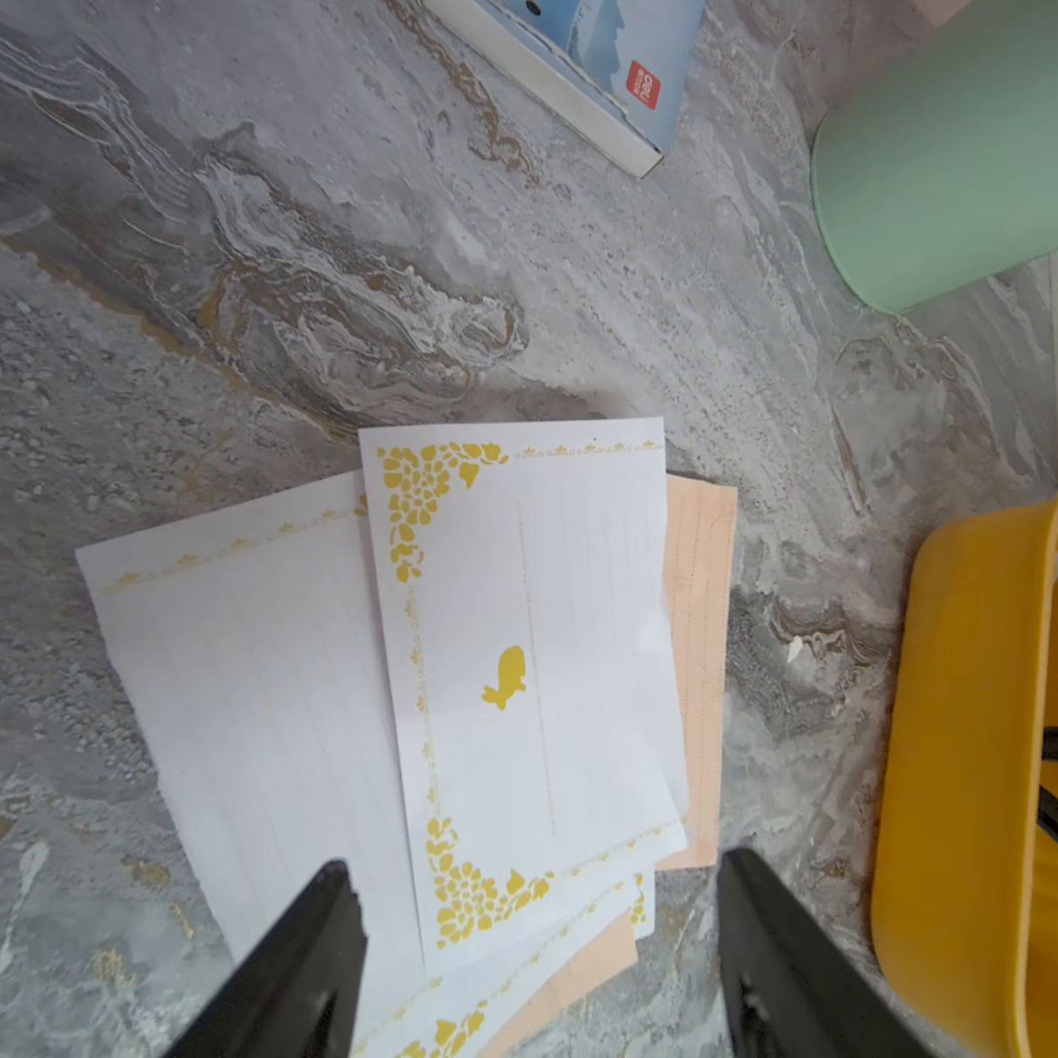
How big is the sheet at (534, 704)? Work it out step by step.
Actual size ≈ 14.8 cm
Edge pixels: (511, 424), (552, 922)
Size in pixels = sqrt((552 - 511)^2 + (922 - 424)^2) = 500 px
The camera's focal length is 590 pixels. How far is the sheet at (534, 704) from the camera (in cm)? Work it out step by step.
Depth = focal length * actual size / size in pixels = 590 * 14.8 / 500 = 17.5 cm
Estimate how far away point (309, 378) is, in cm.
17.2
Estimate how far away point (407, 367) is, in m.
0.186
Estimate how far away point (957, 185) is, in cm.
24.2
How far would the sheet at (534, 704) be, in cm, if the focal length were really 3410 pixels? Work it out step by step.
Depth = focal length * actual size / size in pixels = 3410 * 14.8 / 500 = 100.9 cm
